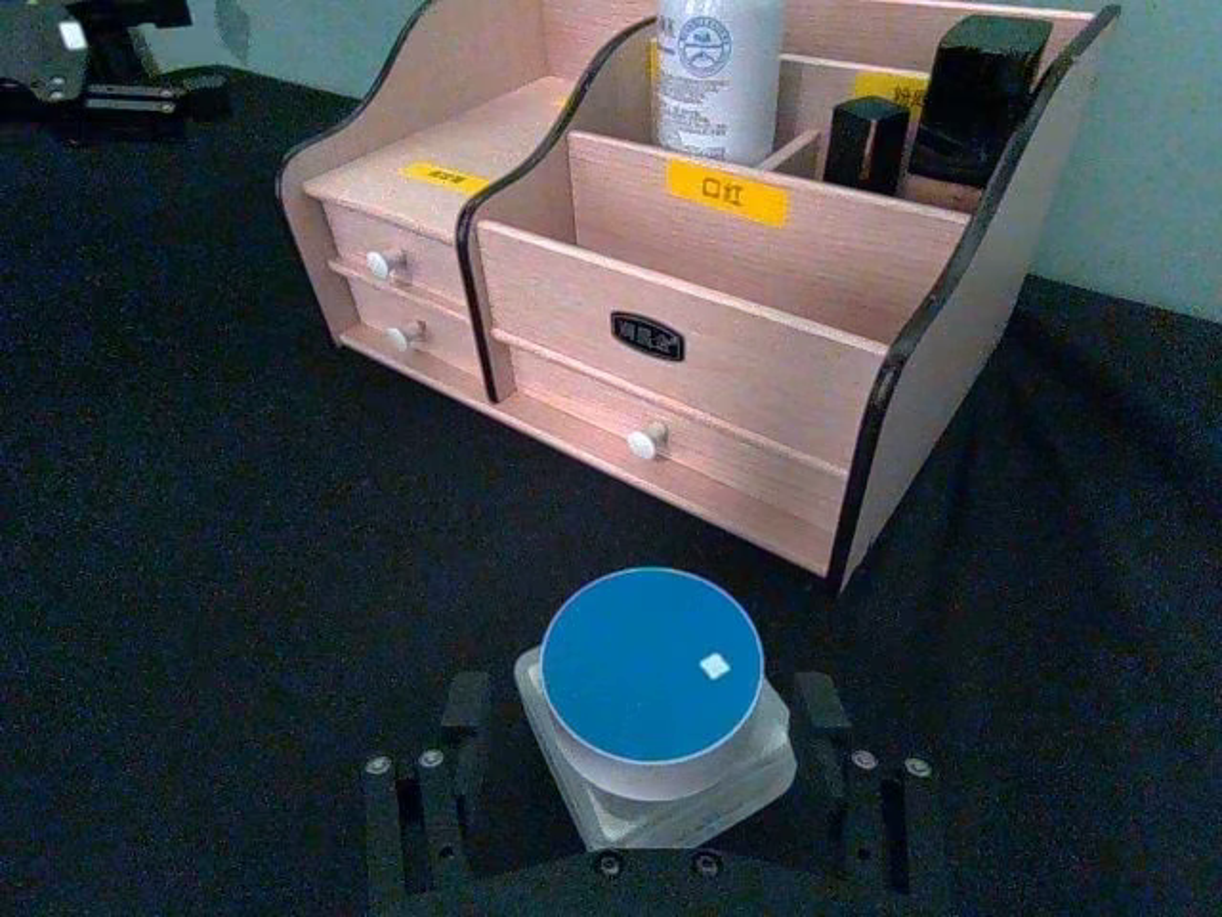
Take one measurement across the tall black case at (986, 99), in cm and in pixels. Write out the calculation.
Real size ≈ 3.0 cm
Opposite edges: (929, 83), (1026, 110)
Size in pixels = sqrt((1026 - 929)^2 + (110 - 83)^2) = 101 px
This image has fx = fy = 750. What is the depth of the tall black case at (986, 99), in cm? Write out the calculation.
Distance from the camera = focal length * real size / size in pixels = 750 * 3.0 / 101 = 22.3 cm
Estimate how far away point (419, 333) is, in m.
0.351
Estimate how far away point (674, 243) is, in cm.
29.9
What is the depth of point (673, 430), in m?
0.284
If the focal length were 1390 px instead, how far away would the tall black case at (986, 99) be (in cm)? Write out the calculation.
Distance from the camera = focal length * real size / size in pixels = 1390 * 3.0 / 101 = 41.3 cm
